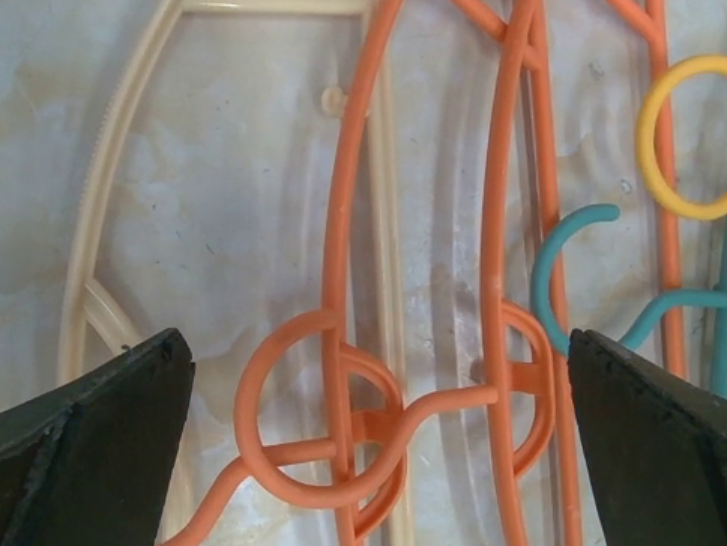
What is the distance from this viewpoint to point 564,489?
0.825 ft

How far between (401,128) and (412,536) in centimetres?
14.5

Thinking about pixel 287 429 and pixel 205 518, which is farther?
pixel 287 429

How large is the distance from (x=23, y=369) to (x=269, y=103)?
0.11m

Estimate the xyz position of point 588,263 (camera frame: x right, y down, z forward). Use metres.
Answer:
(0.089, -0.004, 0.253)

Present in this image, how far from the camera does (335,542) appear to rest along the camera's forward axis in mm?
232

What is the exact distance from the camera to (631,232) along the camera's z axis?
10.16 inches

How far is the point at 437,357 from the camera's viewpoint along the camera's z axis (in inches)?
9.38

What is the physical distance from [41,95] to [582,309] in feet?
0.67

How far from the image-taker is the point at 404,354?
0.772 ft

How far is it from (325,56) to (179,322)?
0.10 meters

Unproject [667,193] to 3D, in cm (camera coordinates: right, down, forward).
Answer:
(11.1, -2.9, 23.3)

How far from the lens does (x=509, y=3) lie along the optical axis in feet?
0.78

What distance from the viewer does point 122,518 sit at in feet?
0.36

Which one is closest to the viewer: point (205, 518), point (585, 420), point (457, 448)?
point (585, 420)

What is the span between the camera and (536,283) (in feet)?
0.77

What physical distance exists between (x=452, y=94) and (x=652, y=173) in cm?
7.9

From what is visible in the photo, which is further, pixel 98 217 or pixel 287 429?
pixel 287 429

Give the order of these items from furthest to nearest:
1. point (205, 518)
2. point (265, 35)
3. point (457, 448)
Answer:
point (457, 448) > point (265, 35) > point (205, 518)

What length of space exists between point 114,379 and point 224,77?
0.13m

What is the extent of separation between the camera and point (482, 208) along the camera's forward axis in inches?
8.71

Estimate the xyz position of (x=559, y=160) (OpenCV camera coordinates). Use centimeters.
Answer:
(7.6, -4.3, 24.7)

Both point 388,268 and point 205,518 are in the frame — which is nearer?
point 205,518
